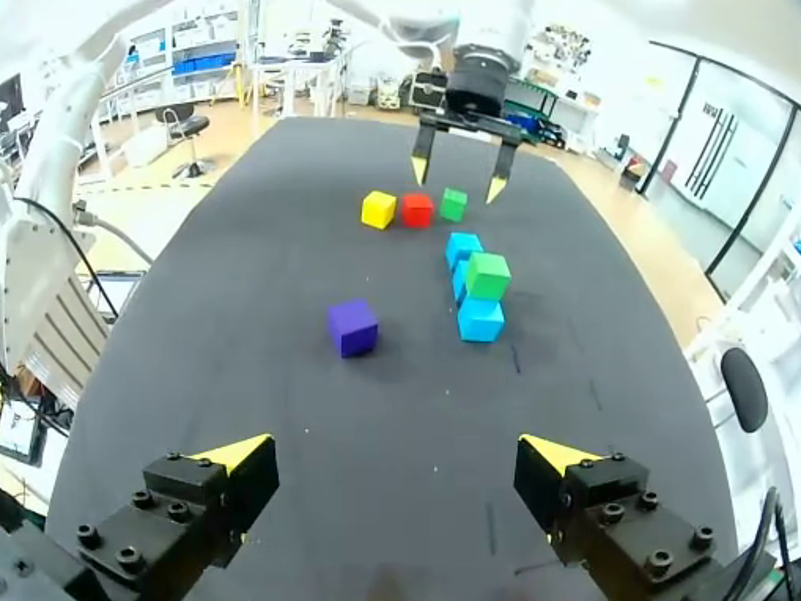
### Please report the distance between the lens and the green cube near 487,280. Answer in a sentence.
The range from the camera to the green cube near 487,280 is 269 millimeters.

### How wide is the green cube near 487,280 from the gripper's point of view? Answer in a sentence.
For the green cube near 487,280, the width is 35 millimeters.

### Width across the purple cube near 351,320, please. Answer in a sentence.
For the purple cube near 351,320, the width is 37 millimeters.

### Say the depth of the yellow cube near 378,205. Answer in a sentence.
From the viewpoint of this photo, the yellow cube near 378,205 is 359 millimeters away.

